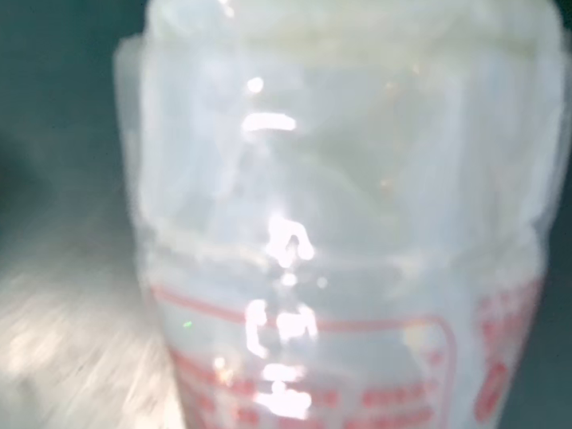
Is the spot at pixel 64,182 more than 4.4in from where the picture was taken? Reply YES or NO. YES
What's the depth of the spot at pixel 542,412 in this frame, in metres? 0.143m
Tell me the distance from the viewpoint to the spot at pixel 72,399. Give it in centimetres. 14.7cm
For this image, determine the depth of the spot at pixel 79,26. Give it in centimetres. 13.3cm
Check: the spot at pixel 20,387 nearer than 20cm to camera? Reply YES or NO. YES
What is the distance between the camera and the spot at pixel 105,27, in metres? 0.133m
